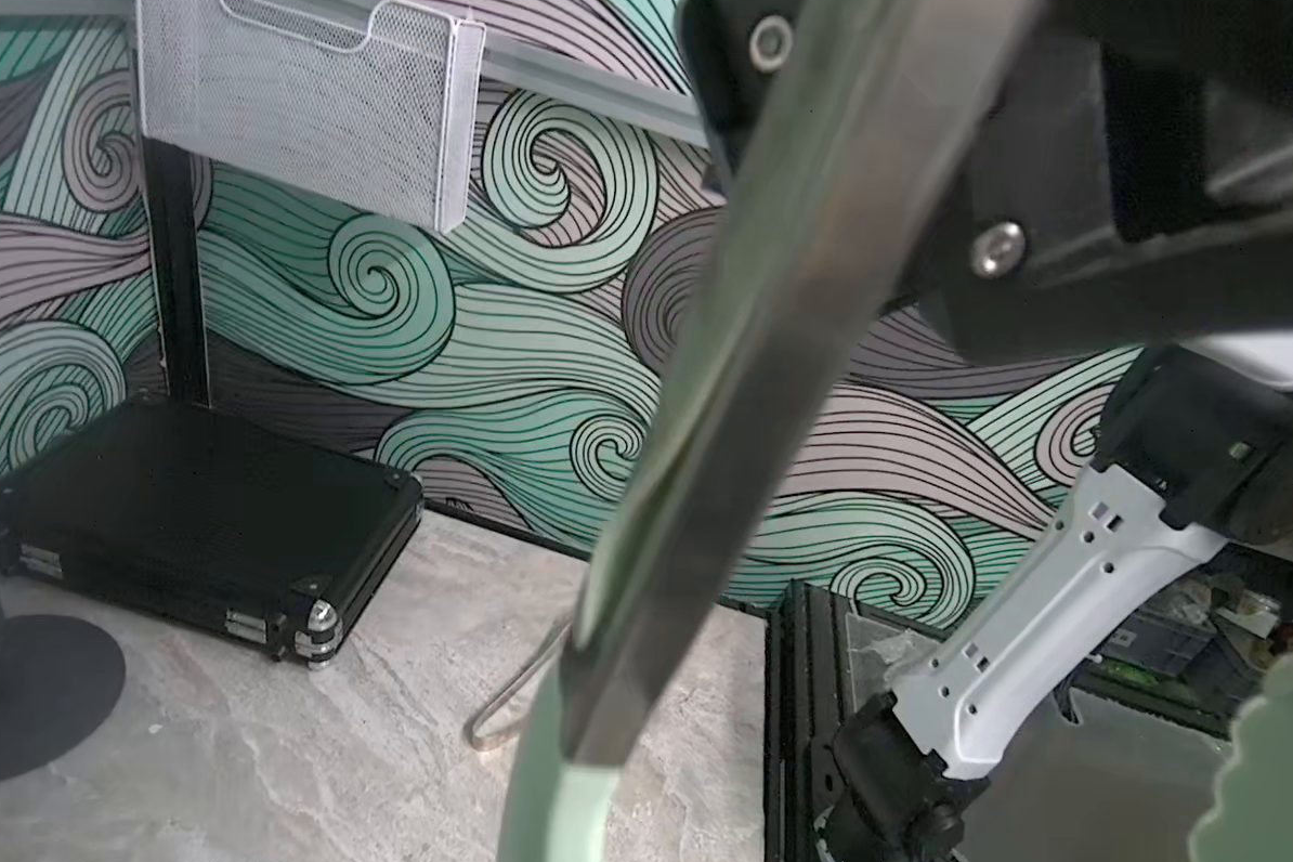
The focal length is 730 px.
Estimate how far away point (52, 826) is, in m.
0.46
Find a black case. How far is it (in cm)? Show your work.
Position in the image: (187, 516)
Endpoints: (26, 465), (383, 578)
Span in the image = sqrt((383 - 26)^2 + (578 - 465)^2) = 374 px
Physical span: about 30.4 cm
Depth = focal length * physical span / span in the image = 730 * 30.4 / 374 = 59.3 cm
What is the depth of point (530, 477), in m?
0.83
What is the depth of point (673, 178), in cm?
64.9
